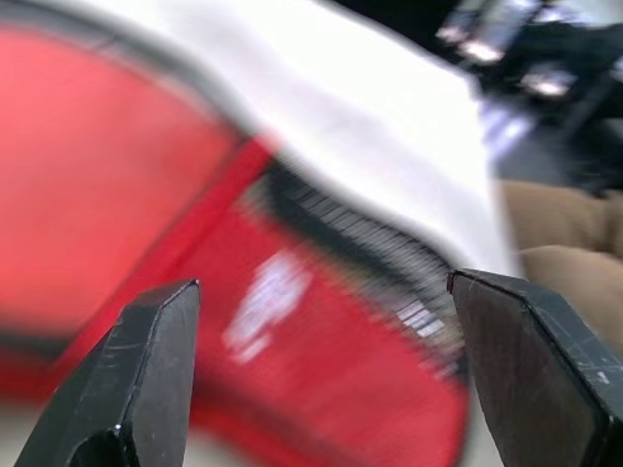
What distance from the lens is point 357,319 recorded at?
0.21 metres

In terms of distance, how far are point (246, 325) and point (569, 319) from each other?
0.12 m

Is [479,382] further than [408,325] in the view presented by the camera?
No

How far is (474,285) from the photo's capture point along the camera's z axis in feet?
0.33

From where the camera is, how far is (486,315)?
3.67 inches

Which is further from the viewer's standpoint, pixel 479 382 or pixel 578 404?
pixel 479 382

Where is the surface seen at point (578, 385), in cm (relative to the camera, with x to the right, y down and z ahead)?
(3.4, 1.9, 6.6)

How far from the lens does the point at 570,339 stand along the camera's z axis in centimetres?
7.2

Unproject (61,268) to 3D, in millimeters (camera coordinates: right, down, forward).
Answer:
(-82, 12, 158)

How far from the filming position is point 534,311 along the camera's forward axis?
77 millimetres

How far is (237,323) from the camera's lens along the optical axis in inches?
6.74

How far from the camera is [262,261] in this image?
200 millimetres

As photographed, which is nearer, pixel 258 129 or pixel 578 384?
pixel 578 384

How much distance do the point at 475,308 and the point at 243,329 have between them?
0.303ft

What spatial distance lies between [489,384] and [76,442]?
0.07m

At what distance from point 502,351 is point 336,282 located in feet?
0.42

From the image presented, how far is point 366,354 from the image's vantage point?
19.3cm

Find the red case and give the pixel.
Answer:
[61,182]
